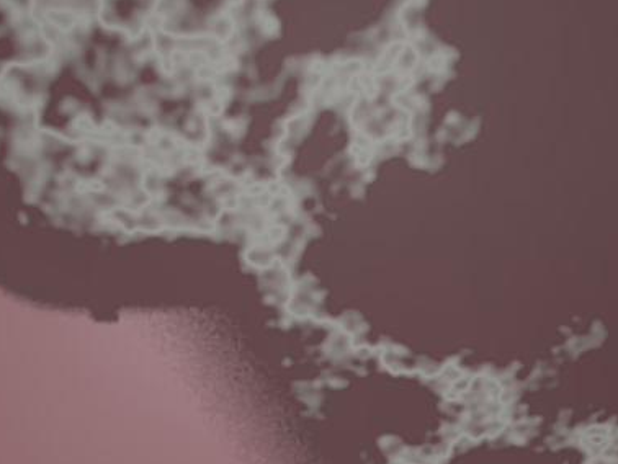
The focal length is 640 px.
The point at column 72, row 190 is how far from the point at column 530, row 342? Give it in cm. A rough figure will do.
11

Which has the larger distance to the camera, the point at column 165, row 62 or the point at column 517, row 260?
point at column 517, row 260

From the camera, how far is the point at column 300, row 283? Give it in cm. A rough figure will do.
14

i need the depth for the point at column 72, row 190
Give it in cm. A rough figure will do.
12

